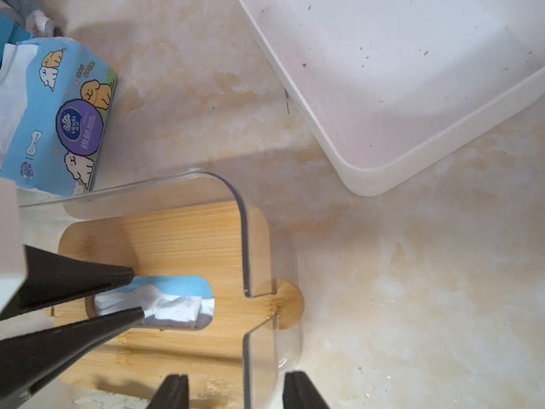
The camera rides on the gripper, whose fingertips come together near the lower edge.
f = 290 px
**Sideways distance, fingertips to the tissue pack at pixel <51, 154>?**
It comes to 17.0 centimetres left.

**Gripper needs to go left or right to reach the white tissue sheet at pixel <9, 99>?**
From what I can see, left.

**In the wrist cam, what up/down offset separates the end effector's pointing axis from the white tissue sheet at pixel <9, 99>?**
Go 7.1 centimetres up.

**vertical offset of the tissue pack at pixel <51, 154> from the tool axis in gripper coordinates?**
You'd move 3.0 centimetres up.

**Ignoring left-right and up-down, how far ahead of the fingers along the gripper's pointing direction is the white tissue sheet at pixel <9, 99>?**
Close to 24.9 centimetres.

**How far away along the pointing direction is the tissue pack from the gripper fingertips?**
20.3 centimetres more.

